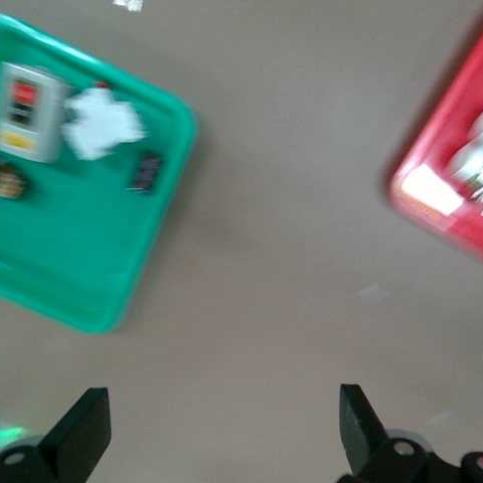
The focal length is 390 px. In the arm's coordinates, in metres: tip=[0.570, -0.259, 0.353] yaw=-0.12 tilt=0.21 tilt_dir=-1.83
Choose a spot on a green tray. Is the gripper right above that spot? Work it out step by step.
Green tray: at (61, 251)
Going straight down, the gripper lands at: (251, 212)
Offset right in the picture ≈ -0.259 m
Offset up in the picture ≈ -0.050 m
Picture right, in the arm's axes = (cos(yaw), sin(yaw)) = (cos(-0.12), sin(-0.12)) = (0.993, -0.120)
Picture up, in the arm's axes = (-sin(yaw), cos(yaw)) = (0.120, 0.993)
Move = offset right × picture right + offset up × picture up = -0.259 × (0.993, -0.120) + (-0.050) × (0.120, 0.993) = (-0.263, -0.019) m
New position = tip + move = (0.570, -0.259) + (-0.263, -0.019) = (0.307, -0.278) m
Length of the move = √((-0.263)² + (-0.019)²) = 0.264 m
Lined up (within 0.02 m)? 0.264 ≥ 0.02, so no
